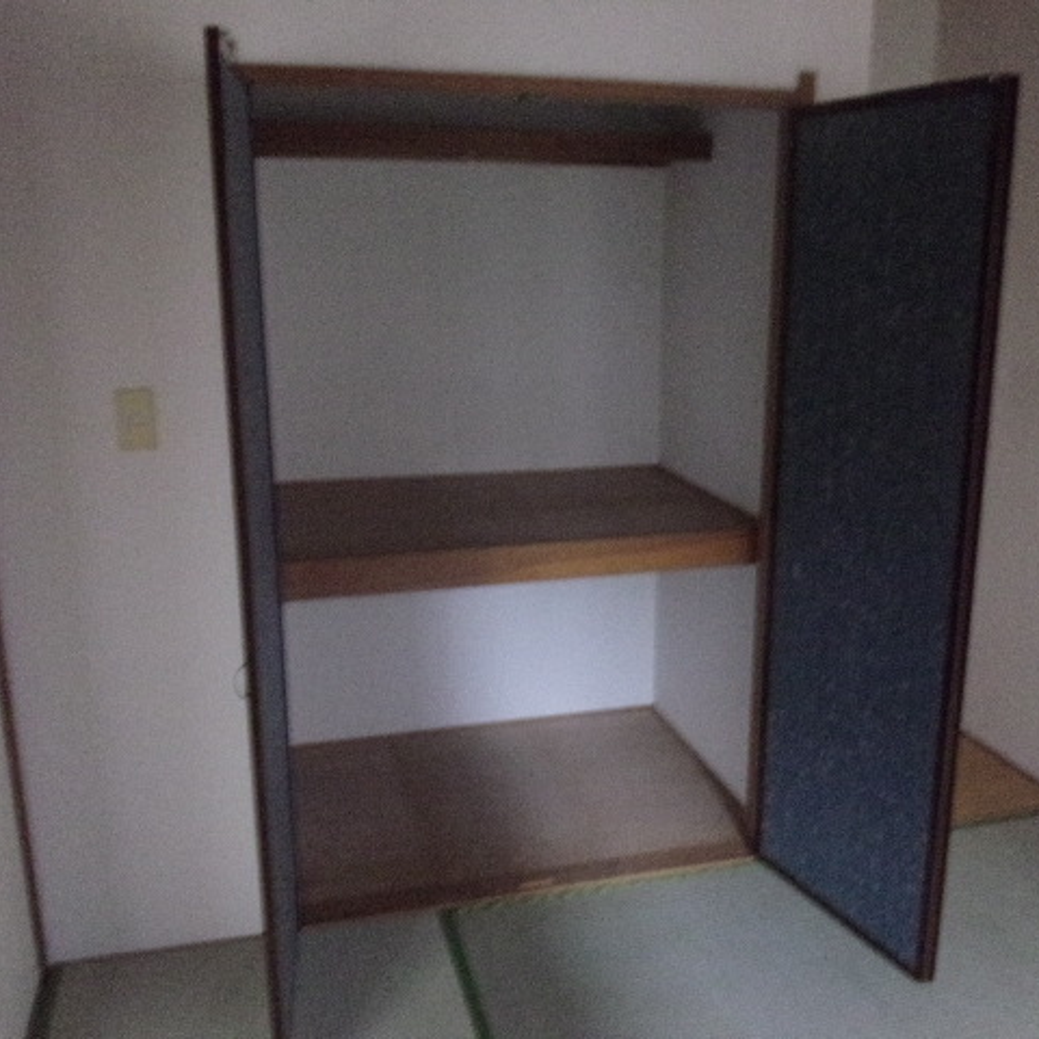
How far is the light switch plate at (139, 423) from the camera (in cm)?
214.8
